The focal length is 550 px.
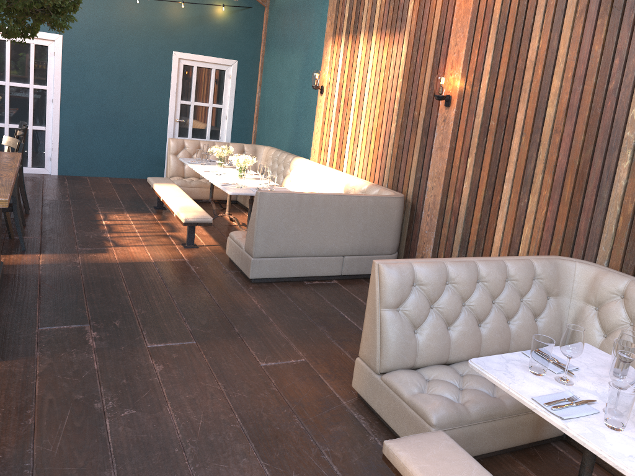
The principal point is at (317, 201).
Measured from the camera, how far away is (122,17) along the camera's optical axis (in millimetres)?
8825

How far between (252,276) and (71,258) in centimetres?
170

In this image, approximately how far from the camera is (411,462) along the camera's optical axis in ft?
6.94

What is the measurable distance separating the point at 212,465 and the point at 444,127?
3.78m

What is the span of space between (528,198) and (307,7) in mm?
5232

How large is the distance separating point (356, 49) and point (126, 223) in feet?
11.5

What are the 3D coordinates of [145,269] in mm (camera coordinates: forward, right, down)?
(5018, -1574, 631)

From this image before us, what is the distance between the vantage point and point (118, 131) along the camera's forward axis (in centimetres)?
917

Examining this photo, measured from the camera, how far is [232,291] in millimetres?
4747

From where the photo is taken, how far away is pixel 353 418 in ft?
10.1

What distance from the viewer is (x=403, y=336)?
3.04 m

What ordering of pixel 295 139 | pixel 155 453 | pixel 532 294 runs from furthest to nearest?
pixel 295 139 → pixel 532 294 → pixel 155 453

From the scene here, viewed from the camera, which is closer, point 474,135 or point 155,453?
point 155,453

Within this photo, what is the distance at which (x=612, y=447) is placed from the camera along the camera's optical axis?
1881 millimetres

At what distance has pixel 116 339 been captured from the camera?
11.9 feet

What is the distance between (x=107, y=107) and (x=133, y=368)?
668cm

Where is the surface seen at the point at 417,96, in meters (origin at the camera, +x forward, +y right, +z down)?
(5.67, 1.03, -1.08)

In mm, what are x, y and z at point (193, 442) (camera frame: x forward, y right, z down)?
(2686, -609, 1184)

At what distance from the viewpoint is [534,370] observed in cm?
235

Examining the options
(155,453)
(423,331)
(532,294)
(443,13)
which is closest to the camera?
(155,453)

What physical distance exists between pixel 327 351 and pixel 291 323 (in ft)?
1.62

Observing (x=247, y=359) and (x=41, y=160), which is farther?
(x=41, y=160)

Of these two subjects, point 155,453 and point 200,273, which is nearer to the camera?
point 155,453
